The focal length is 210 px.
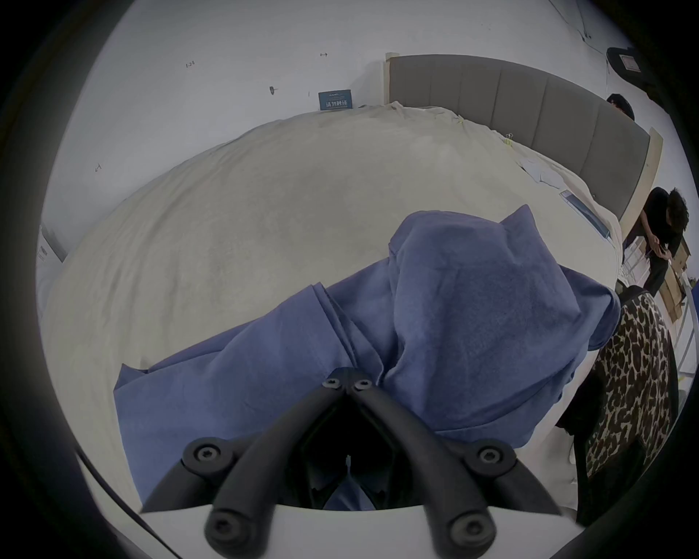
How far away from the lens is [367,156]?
1.047ft

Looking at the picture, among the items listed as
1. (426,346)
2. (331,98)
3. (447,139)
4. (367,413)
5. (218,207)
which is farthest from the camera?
(331,98)

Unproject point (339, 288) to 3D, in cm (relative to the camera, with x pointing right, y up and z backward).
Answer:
(-0.7, -0.6, -14.5)

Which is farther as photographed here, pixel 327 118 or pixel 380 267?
pixel 327 118

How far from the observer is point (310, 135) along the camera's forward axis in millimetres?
440

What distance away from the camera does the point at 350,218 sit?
218 millimetres

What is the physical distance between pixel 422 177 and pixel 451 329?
0.811ft

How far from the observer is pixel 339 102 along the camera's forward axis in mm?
812

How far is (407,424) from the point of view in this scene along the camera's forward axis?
0.059 metres

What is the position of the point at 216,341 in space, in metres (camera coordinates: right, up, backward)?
(-0.102, -0.047, -0.133)

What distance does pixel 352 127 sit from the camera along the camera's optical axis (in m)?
0.459

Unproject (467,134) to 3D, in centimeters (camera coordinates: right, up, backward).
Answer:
(31.9, 39.8, -41.0)

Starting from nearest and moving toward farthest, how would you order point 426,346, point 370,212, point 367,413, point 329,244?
point 367,413 < point 426,346 < point 329,244 < point 370,212

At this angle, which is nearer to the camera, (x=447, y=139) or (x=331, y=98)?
(x=447, y=139)

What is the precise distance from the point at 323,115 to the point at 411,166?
65.3 cm

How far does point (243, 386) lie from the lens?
0.330 feet

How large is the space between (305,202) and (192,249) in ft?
0.513

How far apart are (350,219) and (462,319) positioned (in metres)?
0.154

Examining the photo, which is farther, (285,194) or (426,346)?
(285,194)

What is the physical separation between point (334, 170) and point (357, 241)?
0.545ft

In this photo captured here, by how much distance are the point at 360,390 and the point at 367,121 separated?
26.96 inches

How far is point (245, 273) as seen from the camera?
18.1cm

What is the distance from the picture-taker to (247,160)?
370mm
